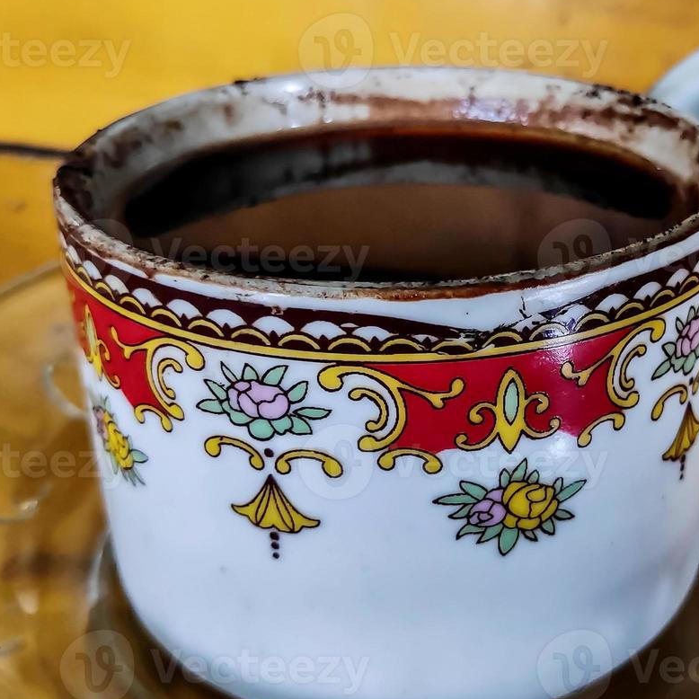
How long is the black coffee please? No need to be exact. 0.07 metres.
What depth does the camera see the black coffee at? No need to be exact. 0.20 metres.
